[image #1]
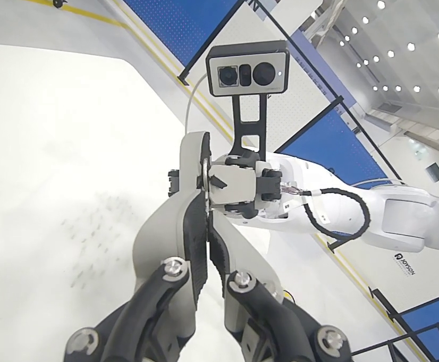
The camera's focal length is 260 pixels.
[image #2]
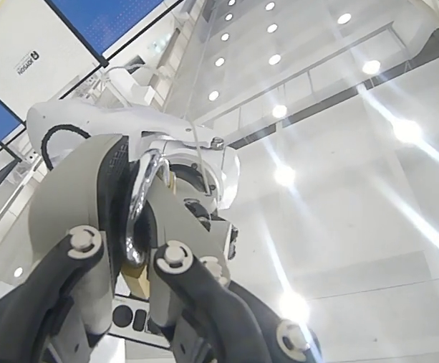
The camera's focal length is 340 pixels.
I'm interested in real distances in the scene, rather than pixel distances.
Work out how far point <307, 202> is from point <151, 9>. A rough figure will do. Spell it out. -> seven hundred three centimetres
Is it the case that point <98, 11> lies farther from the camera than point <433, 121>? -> no
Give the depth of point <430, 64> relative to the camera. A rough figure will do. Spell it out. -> nine hundred five centimetres
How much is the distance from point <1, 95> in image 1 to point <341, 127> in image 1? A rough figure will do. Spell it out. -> three hundred ten centimetres
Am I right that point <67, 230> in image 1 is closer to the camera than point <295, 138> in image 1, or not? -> yes
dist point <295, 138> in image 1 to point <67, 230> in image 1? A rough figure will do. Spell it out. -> three hundred three centimetres
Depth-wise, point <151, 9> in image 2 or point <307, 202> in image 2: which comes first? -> point <151, 9> in image 2
